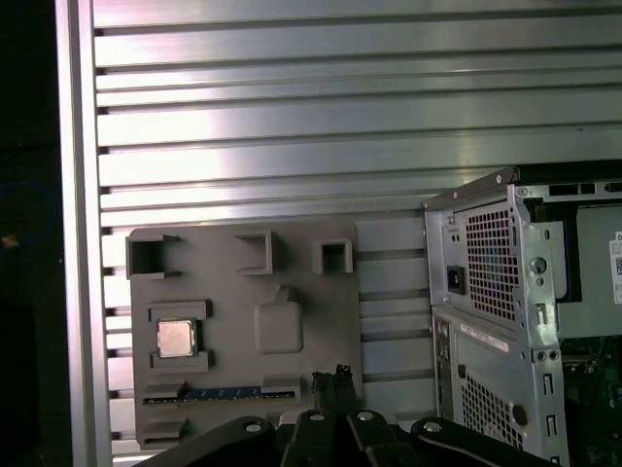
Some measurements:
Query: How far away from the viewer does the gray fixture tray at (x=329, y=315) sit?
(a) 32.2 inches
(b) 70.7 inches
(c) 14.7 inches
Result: (c) 14.7 inches
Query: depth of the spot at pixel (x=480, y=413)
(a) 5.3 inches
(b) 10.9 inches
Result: (b) 10.9 inches
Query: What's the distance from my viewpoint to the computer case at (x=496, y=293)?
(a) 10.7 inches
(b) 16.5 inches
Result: (a) 10.7 inches
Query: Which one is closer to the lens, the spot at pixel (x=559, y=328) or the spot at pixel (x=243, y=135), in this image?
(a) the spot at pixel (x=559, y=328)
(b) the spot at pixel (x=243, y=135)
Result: (a) the spot at pixel (x=559, y=328)
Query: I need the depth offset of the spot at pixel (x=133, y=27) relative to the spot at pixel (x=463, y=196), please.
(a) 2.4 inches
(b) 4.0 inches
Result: (b) 4.0 inches
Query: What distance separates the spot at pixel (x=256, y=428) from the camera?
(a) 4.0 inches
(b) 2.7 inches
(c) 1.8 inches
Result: (a) 4.0 inches
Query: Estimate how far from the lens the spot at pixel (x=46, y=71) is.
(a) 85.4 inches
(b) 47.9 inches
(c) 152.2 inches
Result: (b) 47.9 inches
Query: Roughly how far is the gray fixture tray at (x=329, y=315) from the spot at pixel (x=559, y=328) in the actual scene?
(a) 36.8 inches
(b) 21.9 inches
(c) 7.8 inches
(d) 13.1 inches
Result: (c) 7.8 inches
